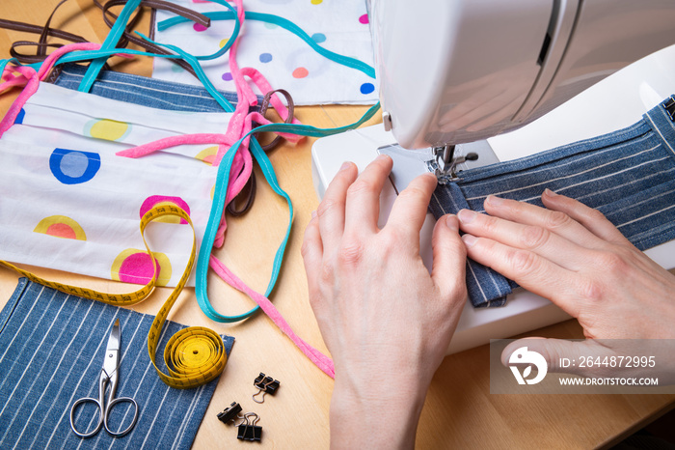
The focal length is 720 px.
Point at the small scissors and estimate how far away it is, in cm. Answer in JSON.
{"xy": [107, 384], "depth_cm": 58.1}
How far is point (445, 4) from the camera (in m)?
0.44
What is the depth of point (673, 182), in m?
0.60
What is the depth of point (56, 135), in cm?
68.5
